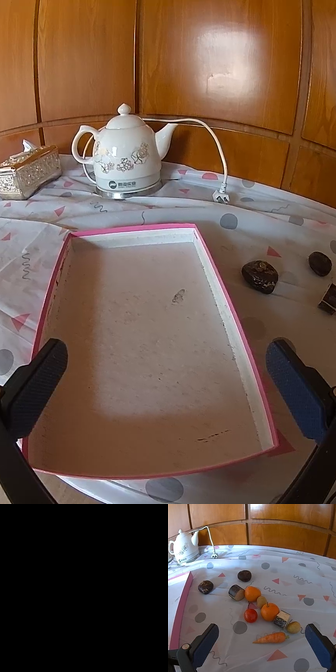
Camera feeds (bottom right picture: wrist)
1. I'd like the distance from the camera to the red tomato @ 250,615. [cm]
approx. 21.1 cm
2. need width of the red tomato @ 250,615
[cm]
approx. 2.8 cm
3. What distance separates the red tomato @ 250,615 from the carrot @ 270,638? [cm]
approx. 6.2 cm
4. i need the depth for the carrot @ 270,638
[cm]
approx. 18.1 cm
